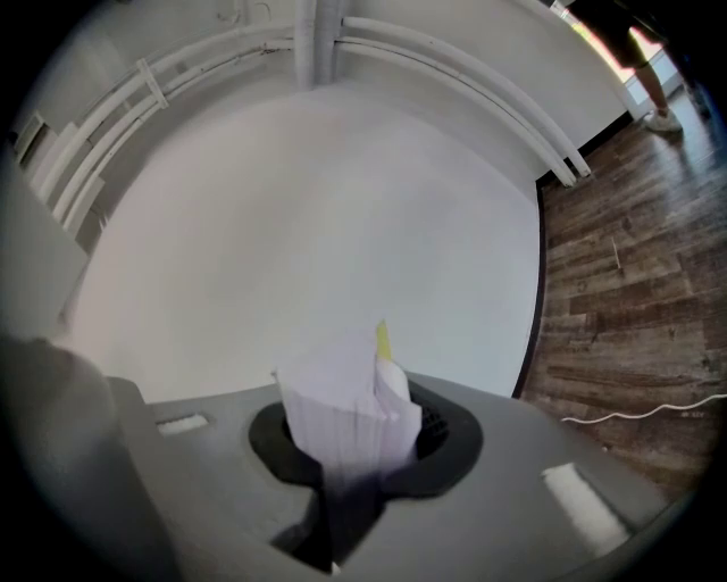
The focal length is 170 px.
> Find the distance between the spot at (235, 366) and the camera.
around 46.6 centimeters
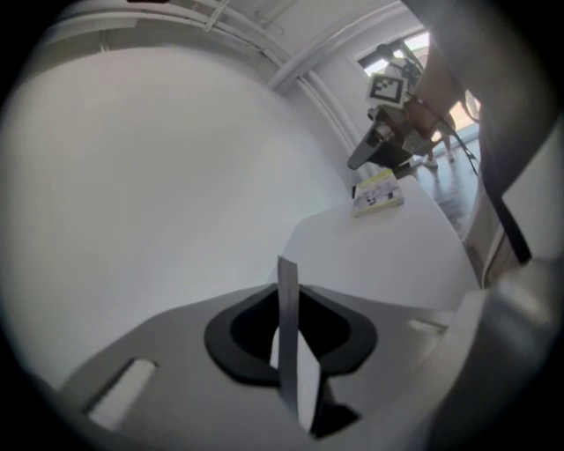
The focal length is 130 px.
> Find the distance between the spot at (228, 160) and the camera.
around 56.4 centimeters
